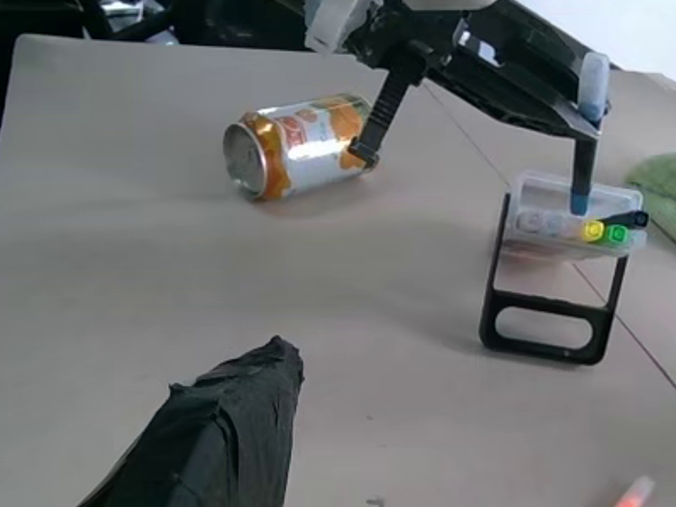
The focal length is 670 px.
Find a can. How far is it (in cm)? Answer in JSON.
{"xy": [297, 147], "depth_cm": 44.2}
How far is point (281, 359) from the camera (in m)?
0.10
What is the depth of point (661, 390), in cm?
38.9
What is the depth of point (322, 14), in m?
0.25
